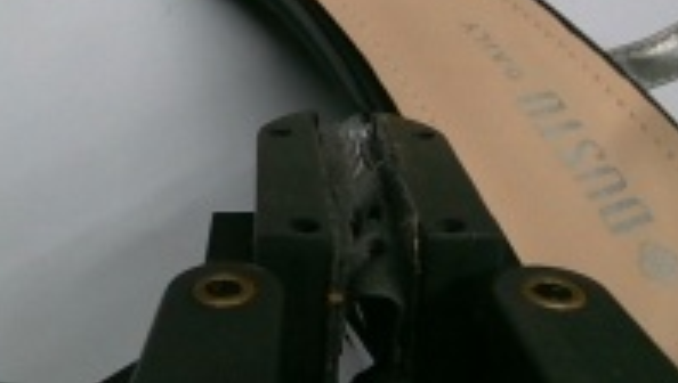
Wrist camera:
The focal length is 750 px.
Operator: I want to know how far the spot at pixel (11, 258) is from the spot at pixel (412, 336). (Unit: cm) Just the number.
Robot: 8.5
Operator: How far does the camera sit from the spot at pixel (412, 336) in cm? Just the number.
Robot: 8.1
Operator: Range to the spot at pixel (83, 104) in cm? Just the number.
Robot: 15.0
